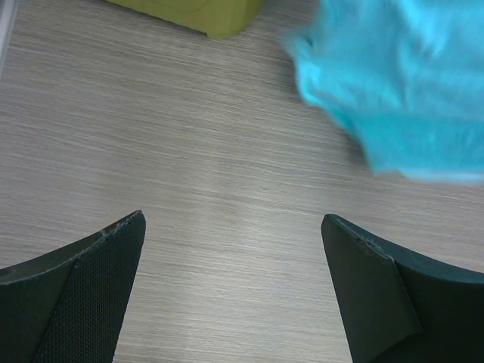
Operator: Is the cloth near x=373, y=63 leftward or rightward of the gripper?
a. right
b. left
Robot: a.
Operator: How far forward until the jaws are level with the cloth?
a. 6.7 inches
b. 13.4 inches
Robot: a.
